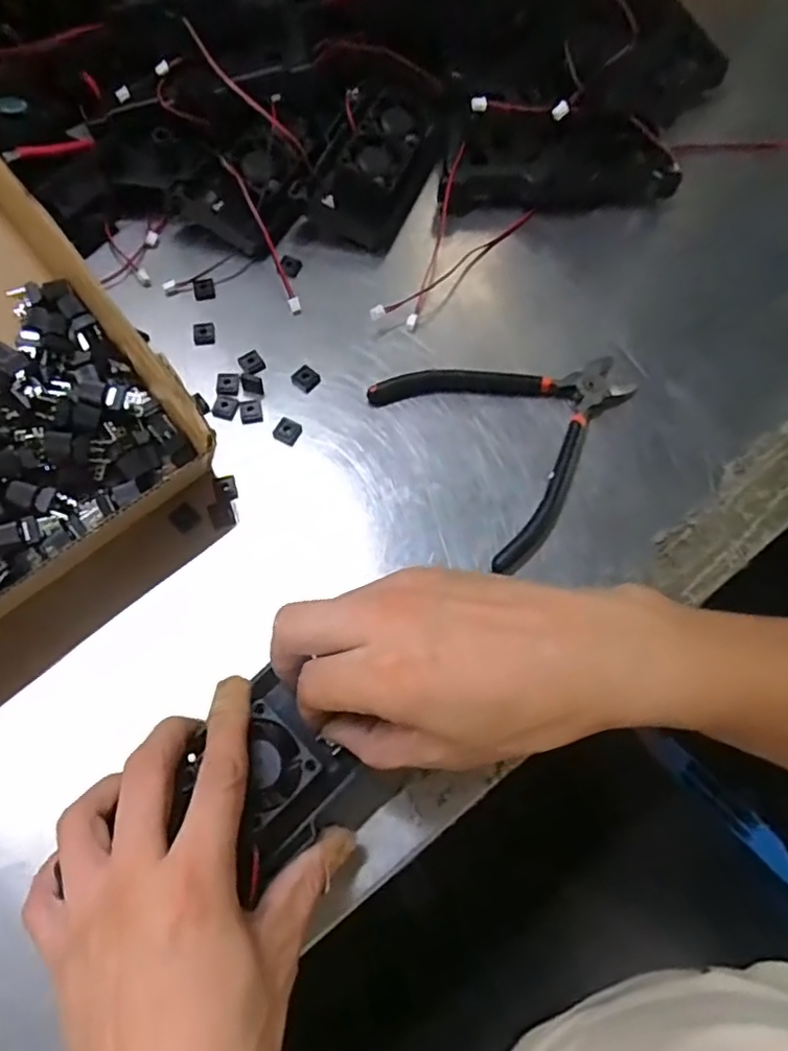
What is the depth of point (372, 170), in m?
0.425
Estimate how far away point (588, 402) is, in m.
0.369
